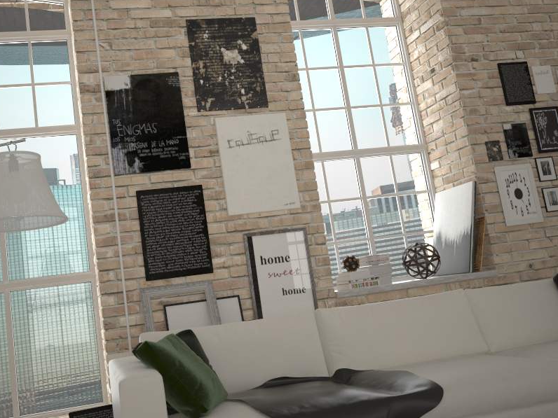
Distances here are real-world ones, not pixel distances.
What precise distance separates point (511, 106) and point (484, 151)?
53 centimetres

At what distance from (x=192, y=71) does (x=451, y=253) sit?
273 cm

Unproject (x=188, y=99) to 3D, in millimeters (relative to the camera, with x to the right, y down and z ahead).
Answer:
(-709, -869, 4864)

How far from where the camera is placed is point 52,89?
5227 mm

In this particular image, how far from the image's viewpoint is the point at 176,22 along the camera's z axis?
4.93m

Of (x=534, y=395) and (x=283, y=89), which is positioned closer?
(x=534, y=395)

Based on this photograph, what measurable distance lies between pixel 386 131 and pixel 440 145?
51cm

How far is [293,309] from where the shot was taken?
4830 millimetres

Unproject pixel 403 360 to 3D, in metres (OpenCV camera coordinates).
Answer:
(0.67, 0.82, 3.53)

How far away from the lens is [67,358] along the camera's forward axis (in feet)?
16.2

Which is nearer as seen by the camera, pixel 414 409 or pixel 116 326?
pixel 414 409

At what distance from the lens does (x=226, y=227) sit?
4.79m

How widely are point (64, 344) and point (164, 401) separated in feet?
9.33

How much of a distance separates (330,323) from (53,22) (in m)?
3.69

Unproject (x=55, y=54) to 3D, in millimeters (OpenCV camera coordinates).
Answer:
(-1957, -1356, 5281)

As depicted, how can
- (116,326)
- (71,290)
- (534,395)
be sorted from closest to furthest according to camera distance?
(534,395) → (116,326) → (71,290)

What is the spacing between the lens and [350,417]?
2619 mm

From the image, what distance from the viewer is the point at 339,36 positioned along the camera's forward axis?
615 cm

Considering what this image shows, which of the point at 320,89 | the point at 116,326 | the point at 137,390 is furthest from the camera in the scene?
the point at 320,89

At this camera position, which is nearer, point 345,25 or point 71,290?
point 71,290

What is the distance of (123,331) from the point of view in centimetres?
442

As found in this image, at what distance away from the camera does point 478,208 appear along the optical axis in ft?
18.2

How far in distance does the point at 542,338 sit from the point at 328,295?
1.60 meters
